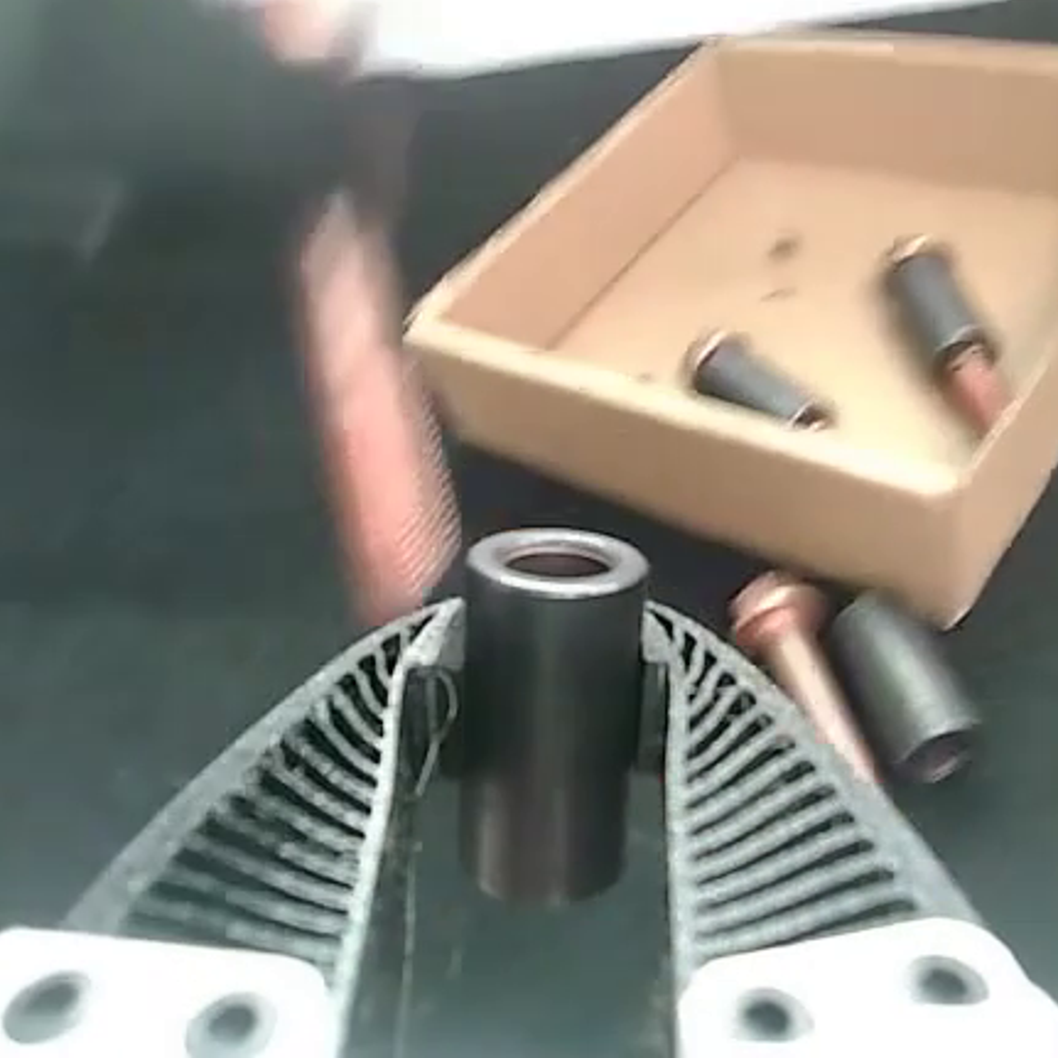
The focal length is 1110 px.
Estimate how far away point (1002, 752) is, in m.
0.209
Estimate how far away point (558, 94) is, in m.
0.467
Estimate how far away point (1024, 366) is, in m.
0.270
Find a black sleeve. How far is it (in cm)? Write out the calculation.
Position in the image: (553, 740)
Endpoints: (539, 907), (575, 531)
Span in pixels = √((575 − 539)² + (907 − 531)²) = 378 px
Physical span ≈ 4.1 cm
Distance from the camera = focal length × physical span / span in pixels = 1110 × 4.1 / 378 = 12.0 cm
